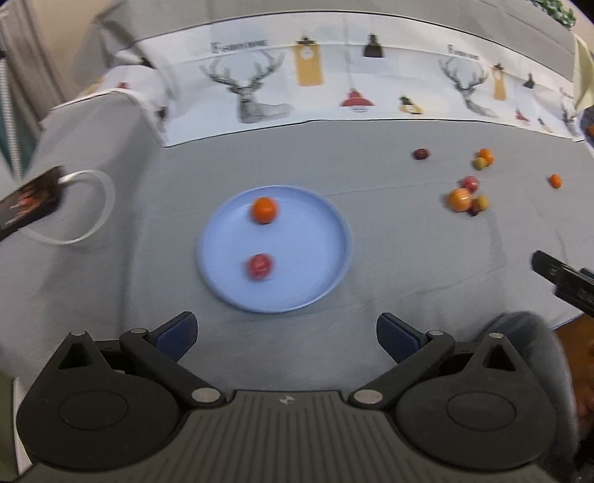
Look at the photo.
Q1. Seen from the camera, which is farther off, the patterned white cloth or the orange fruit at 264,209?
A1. patterned white cloth

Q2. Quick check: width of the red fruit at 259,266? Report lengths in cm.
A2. 3.3

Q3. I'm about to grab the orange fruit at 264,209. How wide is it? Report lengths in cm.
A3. 3.8

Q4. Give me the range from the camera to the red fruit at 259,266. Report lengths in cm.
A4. 33.8

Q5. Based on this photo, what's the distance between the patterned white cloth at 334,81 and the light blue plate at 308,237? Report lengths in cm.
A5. 43.6

